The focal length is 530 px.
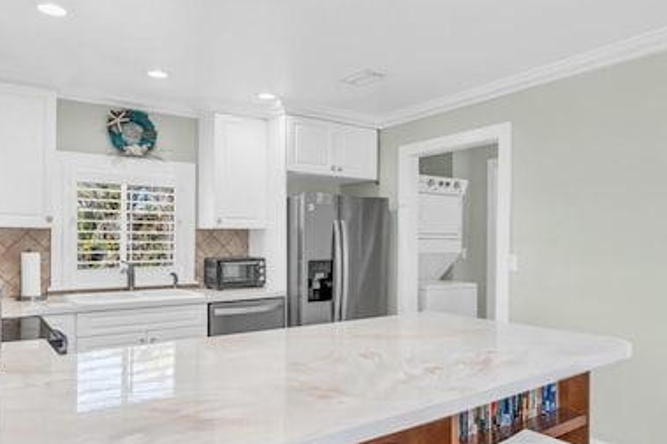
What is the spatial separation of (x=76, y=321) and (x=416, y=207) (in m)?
2.71

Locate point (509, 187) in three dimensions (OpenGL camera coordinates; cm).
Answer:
(119, 23, -354)

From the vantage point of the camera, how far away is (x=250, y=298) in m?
3.95

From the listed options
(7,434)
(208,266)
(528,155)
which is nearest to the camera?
(7,434)

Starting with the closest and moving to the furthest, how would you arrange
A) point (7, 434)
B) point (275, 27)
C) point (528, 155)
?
1. point (7, 434)
2. point (275, 27)
3. point (528, 155)

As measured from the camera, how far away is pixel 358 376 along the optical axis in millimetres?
1445

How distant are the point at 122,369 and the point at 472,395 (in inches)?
38.6

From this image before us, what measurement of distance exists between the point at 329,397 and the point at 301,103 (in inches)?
126

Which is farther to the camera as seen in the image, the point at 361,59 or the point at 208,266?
the point at 208,266

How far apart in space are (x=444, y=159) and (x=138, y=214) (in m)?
3.17

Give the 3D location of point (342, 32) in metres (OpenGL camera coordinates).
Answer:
(0.05, 0.99, -2.80)

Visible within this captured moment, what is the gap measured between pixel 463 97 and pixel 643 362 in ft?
6.89

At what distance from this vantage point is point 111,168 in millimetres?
4036

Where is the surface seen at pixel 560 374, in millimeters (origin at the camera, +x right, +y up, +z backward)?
(677, -455, -1533)

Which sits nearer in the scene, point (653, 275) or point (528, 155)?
point (653, 275)

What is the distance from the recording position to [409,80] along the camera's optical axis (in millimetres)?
3581

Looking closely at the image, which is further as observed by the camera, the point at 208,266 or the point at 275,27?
the point at 208,266

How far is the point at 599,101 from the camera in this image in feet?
10.1

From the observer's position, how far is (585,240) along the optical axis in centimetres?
310

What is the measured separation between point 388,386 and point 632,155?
2318mm

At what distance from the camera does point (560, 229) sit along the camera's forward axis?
10.6 feet

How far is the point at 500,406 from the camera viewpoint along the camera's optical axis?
6.03 feet

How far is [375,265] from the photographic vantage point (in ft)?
14.4
